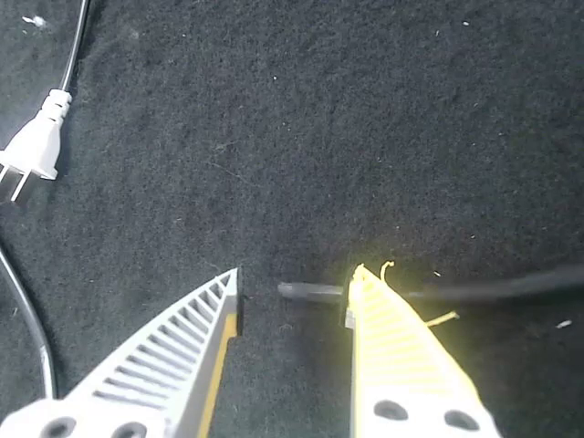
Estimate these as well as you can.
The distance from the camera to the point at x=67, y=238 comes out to 171 mm.
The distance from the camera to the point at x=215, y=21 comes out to 177 mm.
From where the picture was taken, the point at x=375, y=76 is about 156 mm away.
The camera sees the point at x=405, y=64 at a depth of 154 mm.
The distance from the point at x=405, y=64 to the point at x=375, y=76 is 12 mm.
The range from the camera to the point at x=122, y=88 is 180 mm.
